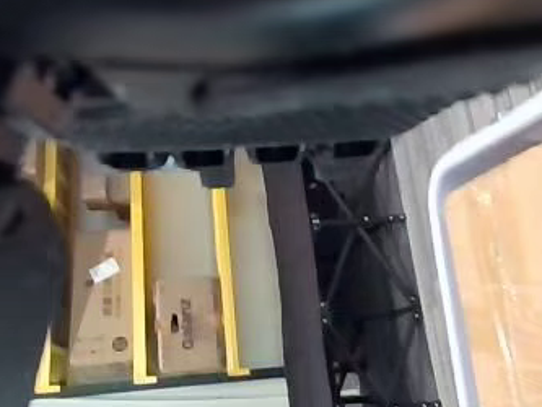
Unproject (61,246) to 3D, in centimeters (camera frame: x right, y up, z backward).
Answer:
(-3.2, -0.7, -7.1)

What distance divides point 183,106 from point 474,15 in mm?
34

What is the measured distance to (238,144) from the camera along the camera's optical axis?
8.5 centimetres

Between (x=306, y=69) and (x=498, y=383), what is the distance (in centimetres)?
40.6

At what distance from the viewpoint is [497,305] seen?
1.309 ft

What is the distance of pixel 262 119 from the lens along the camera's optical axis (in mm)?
73

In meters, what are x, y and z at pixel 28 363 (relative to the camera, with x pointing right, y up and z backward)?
(-0.035, -0.024, -0.067)

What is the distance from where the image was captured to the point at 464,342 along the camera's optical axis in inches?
17.37

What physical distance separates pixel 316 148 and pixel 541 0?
0.042 m

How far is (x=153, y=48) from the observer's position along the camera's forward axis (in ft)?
0.180

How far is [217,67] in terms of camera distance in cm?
5.9

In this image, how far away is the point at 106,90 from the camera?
0.061 m

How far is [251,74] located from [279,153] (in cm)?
4.4

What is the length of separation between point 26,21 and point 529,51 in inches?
2.19

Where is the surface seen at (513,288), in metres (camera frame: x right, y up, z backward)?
(0.169, -0.063, -0.381)

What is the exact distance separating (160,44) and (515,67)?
42 mm

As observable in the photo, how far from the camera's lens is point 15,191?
61 mm

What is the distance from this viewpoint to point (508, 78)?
2.69 inches
